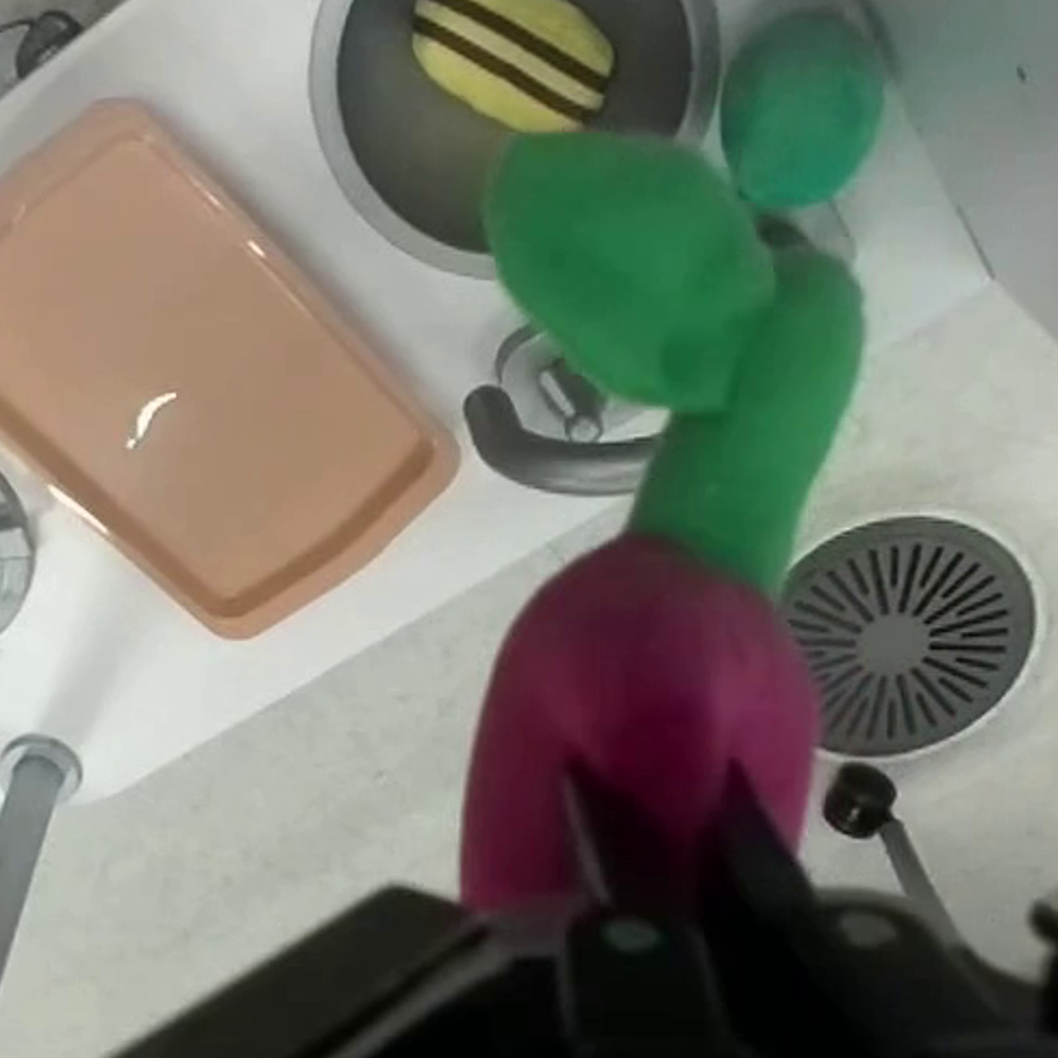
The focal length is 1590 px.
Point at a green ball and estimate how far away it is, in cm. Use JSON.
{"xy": [800, 94], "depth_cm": 59.5}
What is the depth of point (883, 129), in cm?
64.3
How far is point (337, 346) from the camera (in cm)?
68.8
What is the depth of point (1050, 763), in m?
1.35
